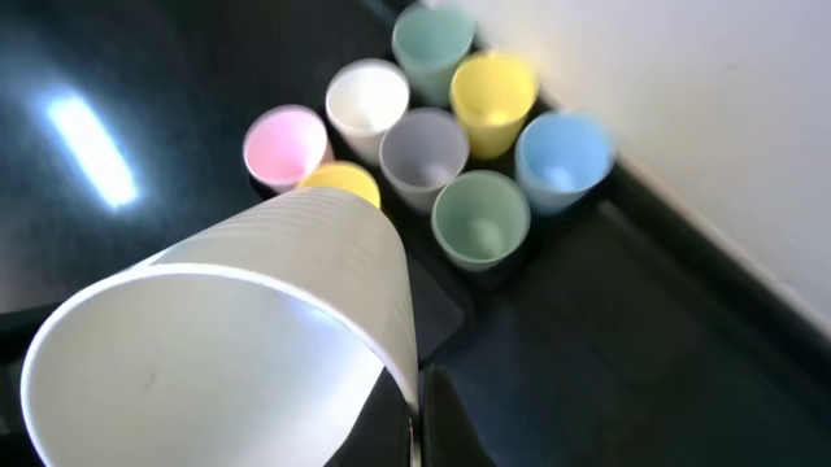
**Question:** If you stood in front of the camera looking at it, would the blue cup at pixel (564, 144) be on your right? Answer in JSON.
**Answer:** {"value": "no"}

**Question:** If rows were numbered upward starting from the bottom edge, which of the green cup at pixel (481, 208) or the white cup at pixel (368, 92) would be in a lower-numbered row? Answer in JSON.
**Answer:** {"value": "the green cup"}

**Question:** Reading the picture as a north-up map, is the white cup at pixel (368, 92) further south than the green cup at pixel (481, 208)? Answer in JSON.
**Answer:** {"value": "no"}

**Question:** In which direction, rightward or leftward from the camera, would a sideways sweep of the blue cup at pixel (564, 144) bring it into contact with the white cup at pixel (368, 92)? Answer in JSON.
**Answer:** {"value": "leftward"}

